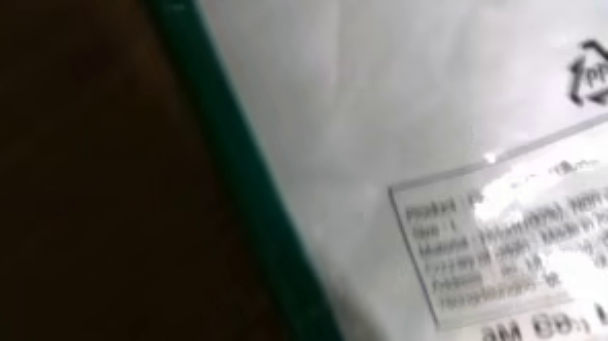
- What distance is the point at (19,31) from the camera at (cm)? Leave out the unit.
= 8.5
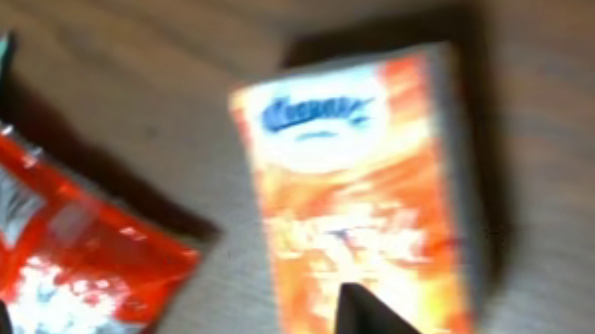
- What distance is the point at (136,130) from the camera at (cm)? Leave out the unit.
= 22.3
